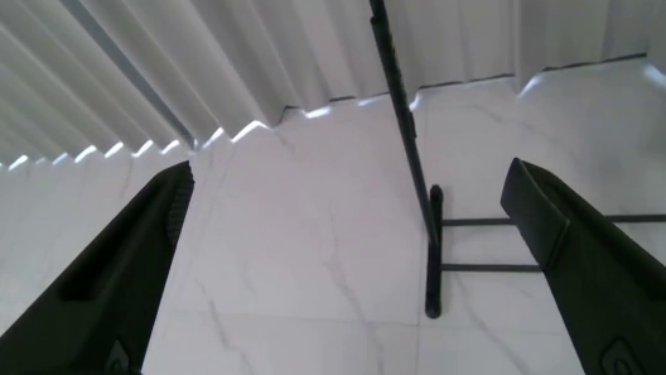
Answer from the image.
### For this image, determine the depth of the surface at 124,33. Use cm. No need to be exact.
137 centimetres

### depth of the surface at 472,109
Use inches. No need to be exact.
57 inches

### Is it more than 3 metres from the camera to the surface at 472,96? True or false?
False

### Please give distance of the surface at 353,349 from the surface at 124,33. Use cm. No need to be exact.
127 centimetres

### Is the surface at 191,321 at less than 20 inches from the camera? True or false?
False

